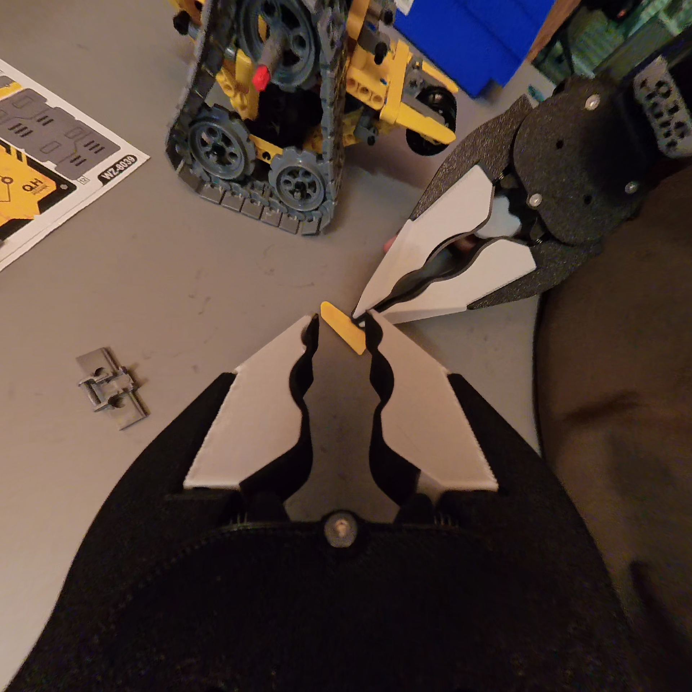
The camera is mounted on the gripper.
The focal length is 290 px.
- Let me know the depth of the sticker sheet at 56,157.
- Approximately 6.0 in.
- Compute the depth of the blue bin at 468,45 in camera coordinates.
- Approximately 12.2 in.
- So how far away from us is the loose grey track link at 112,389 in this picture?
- Approximately 5.1 in.
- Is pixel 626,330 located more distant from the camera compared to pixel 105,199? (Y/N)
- Y.
